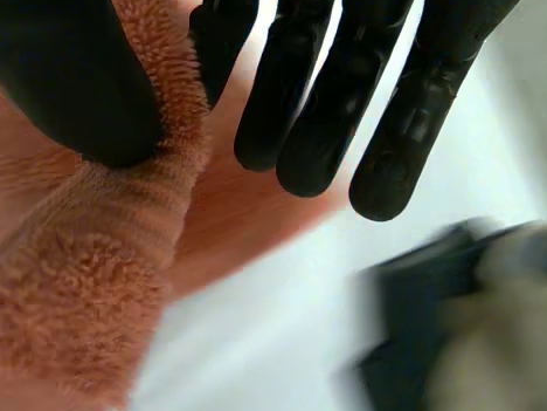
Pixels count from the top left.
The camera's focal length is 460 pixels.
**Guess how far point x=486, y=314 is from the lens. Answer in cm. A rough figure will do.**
25

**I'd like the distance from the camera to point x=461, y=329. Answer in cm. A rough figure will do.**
27

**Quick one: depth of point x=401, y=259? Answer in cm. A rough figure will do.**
36

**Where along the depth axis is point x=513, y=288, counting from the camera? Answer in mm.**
240

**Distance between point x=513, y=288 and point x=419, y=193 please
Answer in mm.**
179

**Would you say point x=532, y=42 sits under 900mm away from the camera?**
yes

